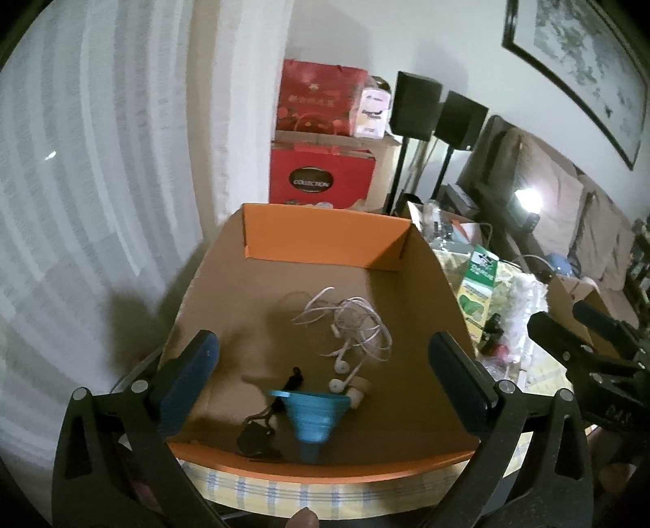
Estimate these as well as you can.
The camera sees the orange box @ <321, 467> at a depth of 16.8cm.
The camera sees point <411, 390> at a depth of 24.4cm.
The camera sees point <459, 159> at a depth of 104.6cm.
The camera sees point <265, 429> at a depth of 19.7cm.
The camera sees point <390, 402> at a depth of 23.4cm.
